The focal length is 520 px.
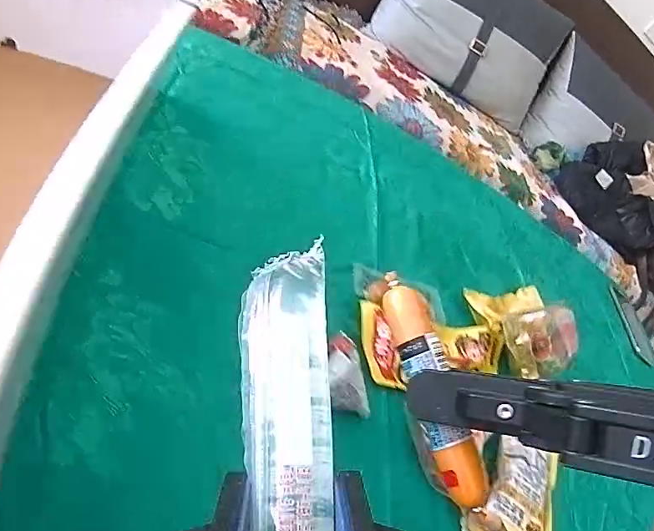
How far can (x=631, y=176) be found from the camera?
1459 millimetres

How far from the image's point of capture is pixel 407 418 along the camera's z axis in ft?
1.146

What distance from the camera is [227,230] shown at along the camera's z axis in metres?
0.390

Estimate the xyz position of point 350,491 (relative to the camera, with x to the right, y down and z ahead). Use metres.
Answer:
(0.006, 0.048, 0.103)

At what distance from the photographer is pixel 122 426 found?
246mm

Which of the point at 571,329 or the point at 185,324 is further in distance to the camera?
the point at 571,329

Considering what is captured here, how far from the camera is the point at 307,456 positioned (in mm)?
112

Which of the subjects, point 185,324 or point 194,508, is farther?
point 185,324

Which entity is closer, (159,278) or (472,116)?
(159,278)

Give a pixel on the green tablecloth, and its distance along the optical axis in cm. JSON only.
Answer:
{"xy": [200, 217], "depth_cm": 38.4}

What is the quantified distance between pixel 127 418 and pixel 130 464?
26mm

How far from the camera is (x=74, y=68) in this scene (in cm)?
43.0

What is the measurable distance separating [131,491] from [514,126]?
157.2 cm

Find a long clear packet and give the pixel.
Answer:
[286, 451]

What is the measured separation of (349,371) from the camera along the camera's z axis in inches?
12.37

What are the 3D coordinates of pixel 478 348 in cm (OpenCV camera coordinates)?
(13.3, 7.0, 43.4)

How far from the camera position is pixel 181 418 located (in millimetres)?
268

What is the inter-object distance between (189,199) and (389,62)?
39.29 inches

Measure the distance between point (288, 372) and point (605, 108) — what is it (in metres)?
1.750
